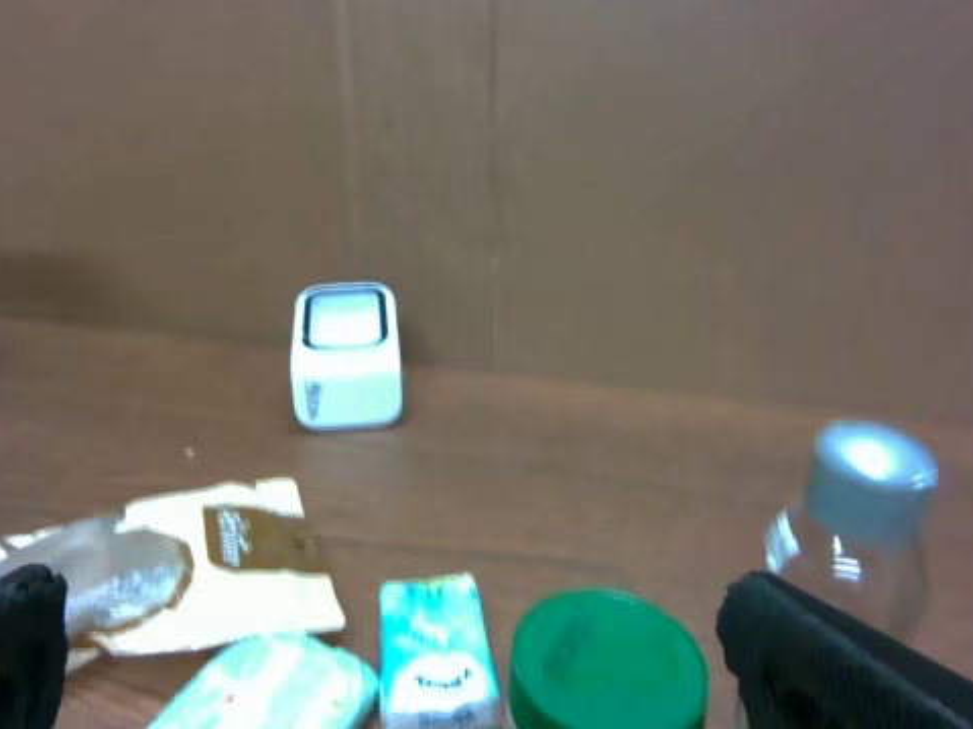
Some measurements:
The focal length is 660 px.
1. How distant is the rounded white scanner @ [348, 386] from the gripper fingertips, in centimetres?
44
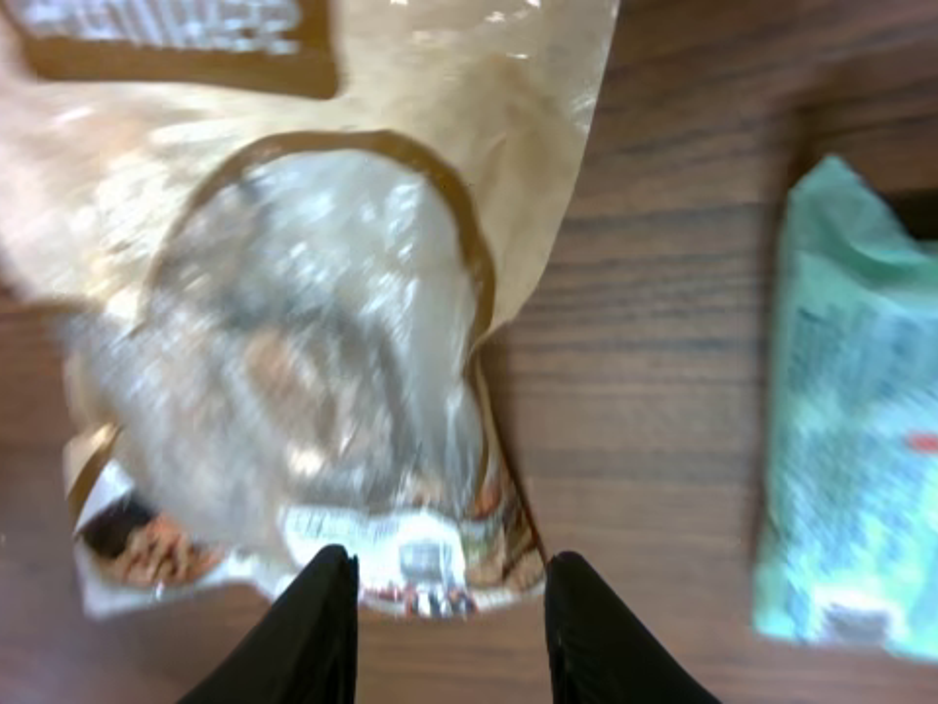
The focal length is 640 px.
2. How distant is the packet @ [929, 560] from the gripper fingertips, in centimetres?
10
